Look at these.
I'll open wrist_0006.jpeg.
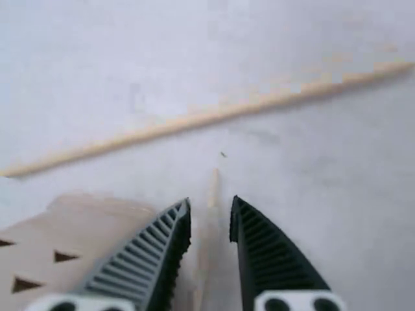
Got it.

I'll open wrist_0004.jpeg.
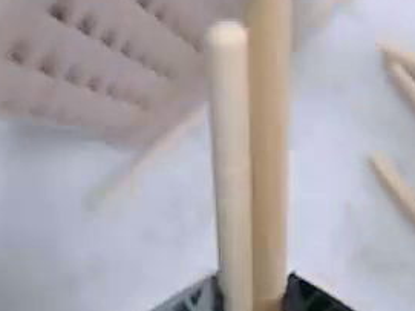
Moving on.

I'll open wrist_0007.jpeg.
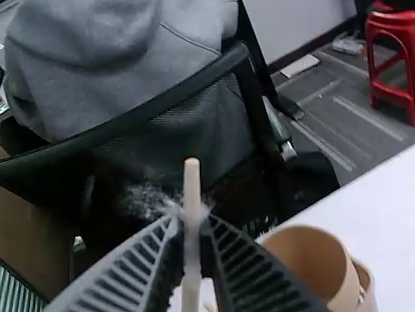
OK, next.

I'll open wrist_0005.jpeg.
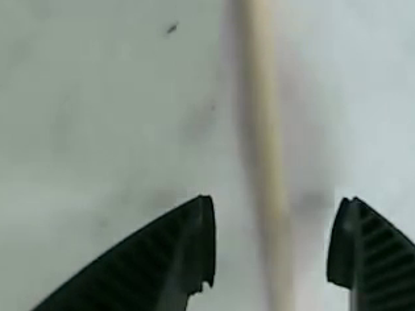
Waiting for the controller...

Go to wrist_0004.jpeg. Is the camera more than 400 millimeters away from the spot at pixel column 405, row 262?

no

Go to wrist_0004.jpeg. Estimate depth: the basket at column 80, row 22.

186 millimeters

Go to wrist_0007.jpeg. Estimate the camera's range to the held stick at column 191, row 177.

130 millimeters

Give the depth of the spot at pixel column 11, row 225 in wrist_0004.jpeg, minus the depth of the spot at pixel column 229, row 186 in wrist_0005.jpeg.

182 millimeters

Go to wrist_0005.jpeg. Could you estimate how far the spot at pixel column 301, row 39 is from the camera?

124 millimeters

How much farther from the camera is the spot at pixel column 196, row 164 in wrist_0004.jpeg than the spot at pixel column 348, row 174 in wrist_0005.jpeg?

164 millimeters

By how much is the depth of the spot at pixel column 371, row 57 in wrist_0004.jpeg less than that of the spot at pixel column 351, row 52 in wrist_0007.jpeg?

1661 millimeters

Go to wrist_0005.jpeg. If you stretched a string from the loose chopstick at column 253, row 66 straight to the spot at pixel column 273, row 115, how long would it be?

12 millimeters

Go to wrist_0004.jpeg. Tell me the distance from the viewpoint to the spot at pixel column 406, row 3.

277 millimeters

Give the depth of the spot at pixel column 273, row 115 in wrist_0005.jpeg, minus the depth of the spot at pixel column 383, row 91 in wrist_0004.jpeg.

-149 millimeters

